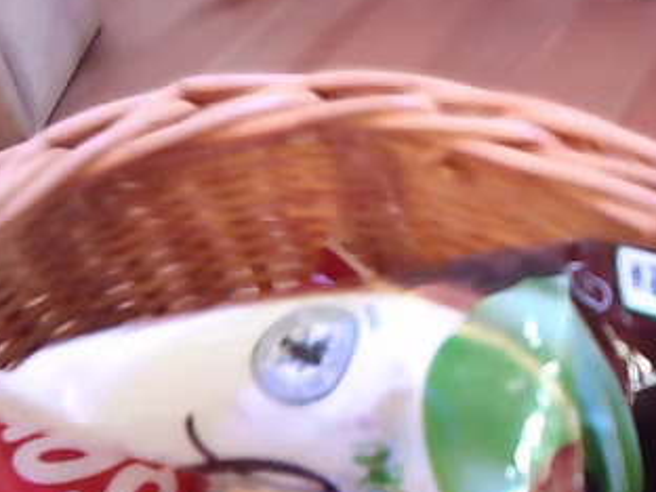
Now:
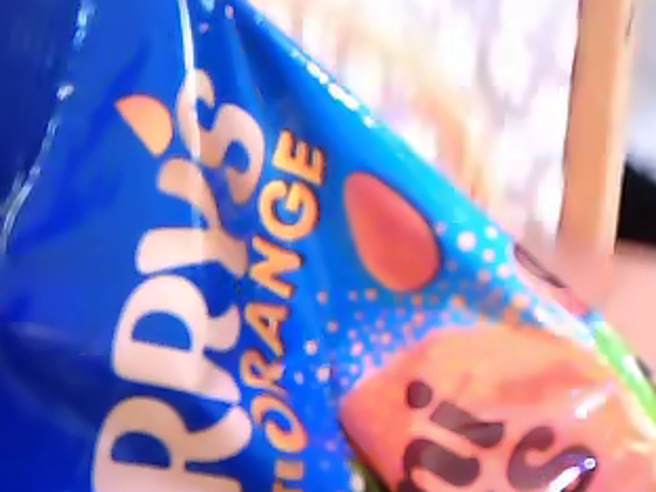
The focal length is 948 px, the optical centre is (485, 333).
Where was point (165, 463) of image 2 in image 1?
out of view
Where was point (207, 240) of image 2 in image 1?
out of view
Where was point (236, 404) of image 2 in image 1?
out of view
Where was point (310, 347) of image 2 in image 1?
out of view
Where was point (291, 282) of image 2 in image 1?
out of view
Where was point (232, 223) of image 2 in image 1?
out of view
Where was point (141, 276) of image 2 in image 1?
out of view
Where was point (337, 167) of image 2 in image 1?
out of view
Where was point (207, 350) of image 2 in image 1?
out of view
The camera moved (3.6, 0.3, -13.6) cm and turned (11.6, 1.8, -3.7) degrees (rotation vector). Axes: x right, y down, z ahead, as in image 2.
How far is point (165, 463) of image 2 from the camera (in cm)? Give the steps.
Same point in image 1: out of view, so can't triangulate
Depth by eye ≈ 11.1 cm
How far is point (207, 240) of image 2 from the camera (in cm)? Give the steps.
Same point in image 1: out of view, so can't triangulate
Depth by eye ≈ 11.5 cm
